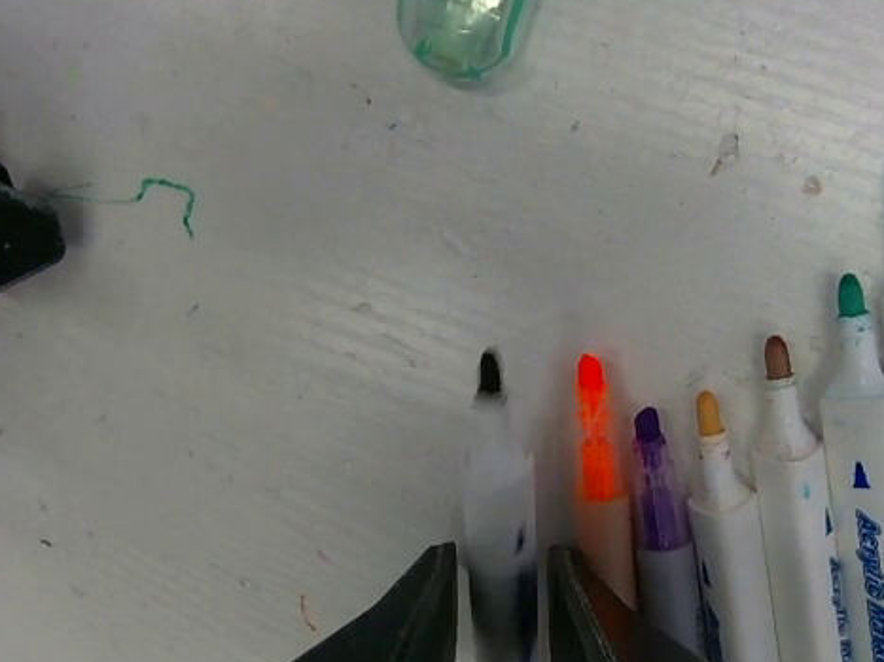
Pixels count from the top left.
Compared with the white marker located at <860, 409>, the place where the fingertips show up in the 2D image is lower.
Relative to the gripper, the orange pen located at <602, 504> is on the right.
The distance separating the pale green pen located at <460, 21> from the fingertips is 4 in.
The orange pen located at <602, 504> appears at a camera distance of 6 in.
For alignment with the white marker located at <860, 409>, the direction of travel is right.
